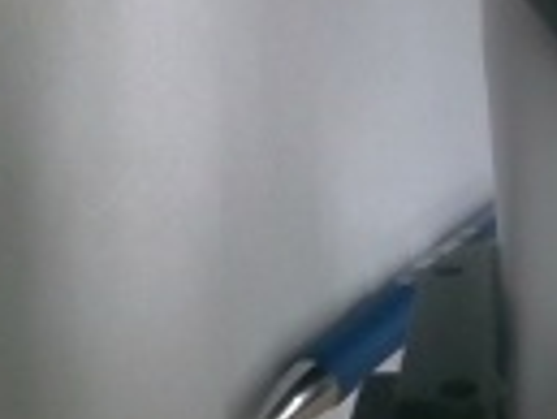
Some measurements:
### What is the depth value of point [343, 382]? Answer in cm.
16.6

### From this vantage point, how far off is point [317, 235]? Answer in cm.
18.3

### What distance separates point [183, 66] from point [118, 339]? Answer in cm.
4.5

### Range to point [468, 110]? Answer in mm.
255

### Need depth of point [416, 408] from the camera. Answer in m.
0.074

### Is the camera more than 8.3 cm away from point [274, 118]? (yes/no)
yes

